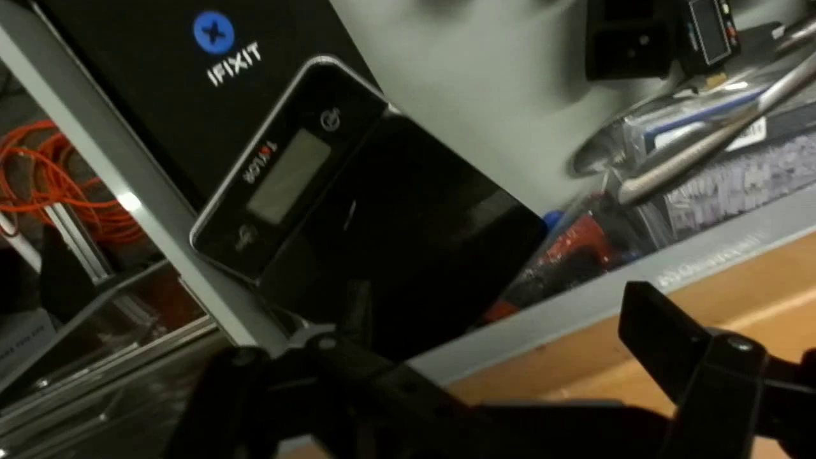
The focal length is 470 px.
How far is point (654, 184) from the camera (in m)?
0.285
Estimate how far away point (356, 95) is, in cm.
26.7
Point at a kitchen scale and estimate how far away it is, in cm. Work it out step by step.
Position in the image: (375, 238)
Opposite edges: (250, 142), (481, 315)
Span in pixels = √((481 - 250)² + (315 - 142)²) = 289 px
Real span ≈ 19.1 cm
Distance = focal length × real span / span in pixels = 470 × 19.1 / 289 = 31.1 cm
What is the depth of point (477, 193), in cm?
29.5
